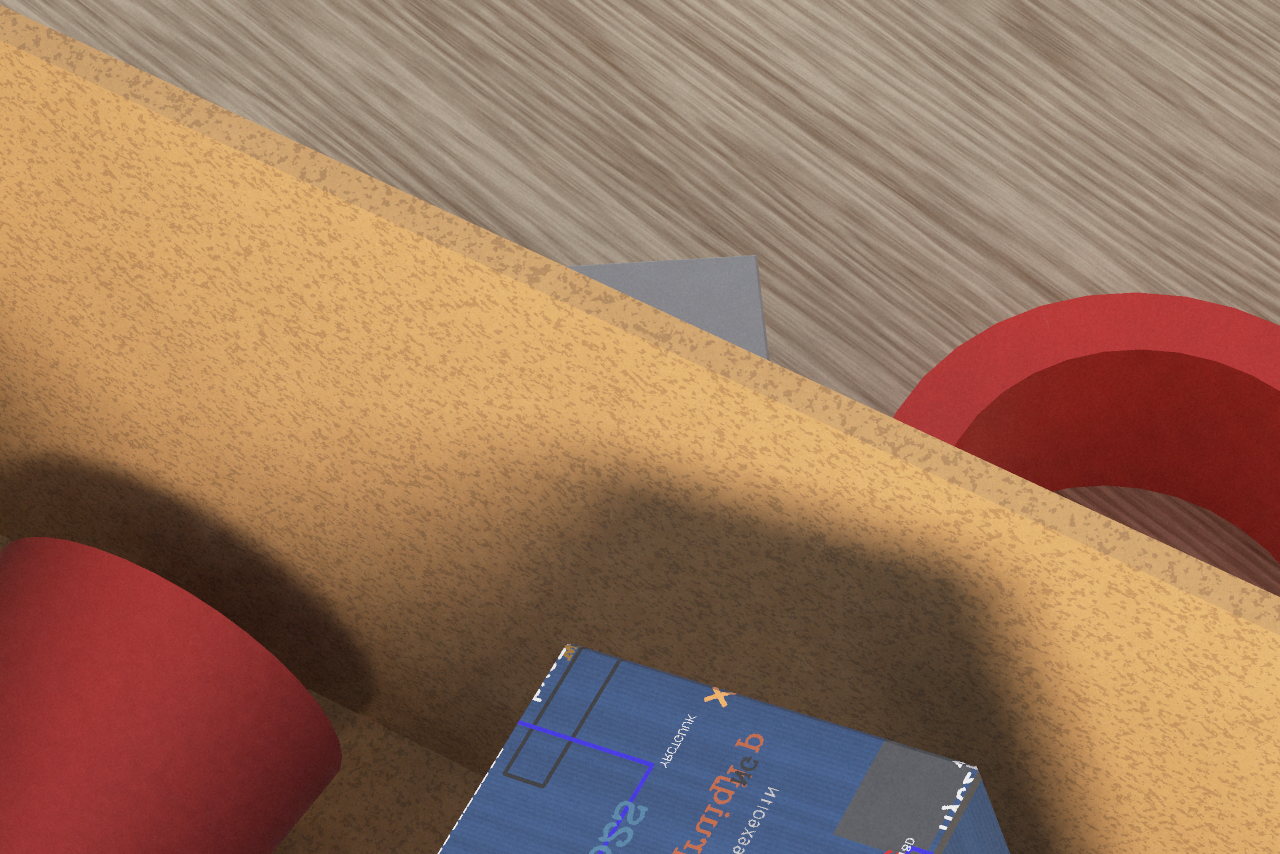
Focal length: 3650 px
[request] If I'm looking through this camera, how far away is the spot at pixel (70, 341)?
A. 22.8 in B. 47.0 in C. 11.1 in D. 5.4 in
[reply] A
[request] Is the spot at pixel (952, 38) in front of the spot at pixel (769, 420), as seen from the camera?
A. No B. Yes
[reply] A
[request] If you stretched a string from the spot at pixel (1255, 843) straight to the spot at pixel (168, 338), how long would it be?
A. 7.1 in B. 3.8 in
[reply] A
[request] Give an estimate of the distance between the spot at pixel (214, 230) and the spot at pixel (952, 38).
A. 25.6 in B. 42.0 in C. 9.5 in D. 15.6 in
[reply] C
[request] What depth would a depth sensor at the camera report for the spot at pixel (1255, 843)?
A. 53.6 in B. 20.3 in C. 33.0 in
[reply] B
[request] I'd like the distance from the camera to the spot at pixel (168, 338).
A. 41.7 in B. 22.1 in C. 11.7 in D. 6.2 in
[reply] B
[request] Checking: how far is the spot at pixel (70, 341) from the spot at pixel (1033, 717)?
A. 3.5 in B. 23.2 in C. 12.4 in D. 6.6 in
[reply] D
